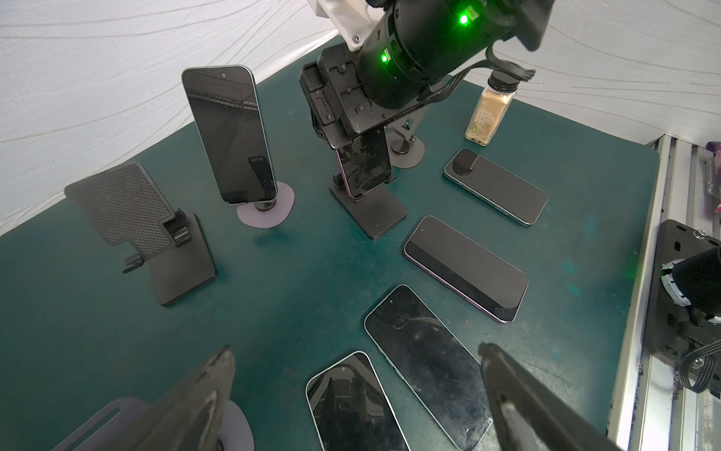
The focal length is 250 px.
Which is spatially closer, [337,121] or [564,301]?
[337,121]

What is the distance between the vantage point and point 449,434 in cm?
24.0

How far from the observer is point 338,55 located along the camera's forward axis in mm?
202

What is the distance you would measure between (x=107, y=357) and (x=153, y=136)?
0.358 meters

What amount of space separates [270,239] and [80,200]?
0.628 feet

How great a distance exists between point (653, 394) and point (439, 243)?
247 millimetres

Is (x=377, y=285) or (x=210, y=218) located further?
(x=210, y=218)

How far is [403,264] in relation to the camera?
33.4 cm

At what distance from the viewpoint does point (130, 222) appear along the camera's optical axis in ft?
0.893

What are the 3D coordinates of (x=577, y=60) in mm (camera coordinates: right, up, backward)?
(406, 265, -458)

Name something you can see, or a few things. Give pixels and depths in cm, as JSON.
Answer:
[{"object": "empty black stand", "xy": [128, 211], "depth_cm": 26.9}, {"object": "spice jar", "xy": [490, 112], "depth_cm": 40.0}, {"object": "black phone stand", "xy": [374, 212], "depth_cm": 37.0}]

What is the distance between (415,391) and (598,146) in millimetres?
495

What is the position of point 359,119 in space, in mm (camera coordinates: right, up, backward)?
(4, 75, -210)

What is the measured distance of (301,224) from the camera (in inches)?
14.50

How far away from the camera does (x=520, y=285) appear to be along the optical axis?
1.022 feet

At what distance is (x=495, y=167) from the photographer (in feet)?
1.344

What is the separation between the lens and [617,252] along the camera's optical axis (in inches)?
13.21
